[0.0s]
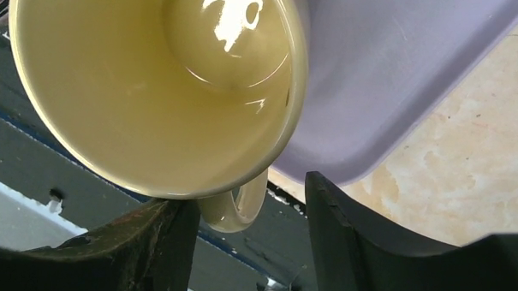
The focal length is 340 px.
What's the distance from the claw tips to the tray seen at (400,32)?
approximately 9.7 cm

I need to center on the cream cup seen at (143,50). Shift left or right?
left

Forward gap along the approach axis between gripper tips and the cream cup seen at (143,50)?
approximately 4.2 cm

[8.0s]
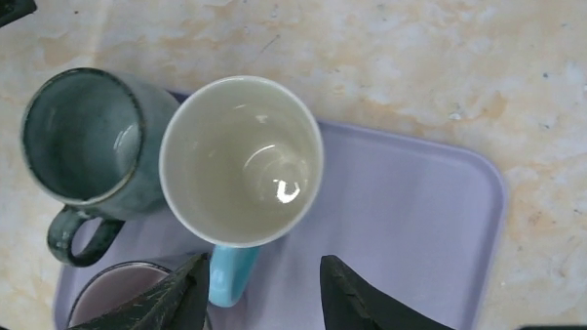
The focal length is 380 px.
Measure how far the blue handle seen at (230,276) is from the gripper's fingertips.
approximately 4.9 cm

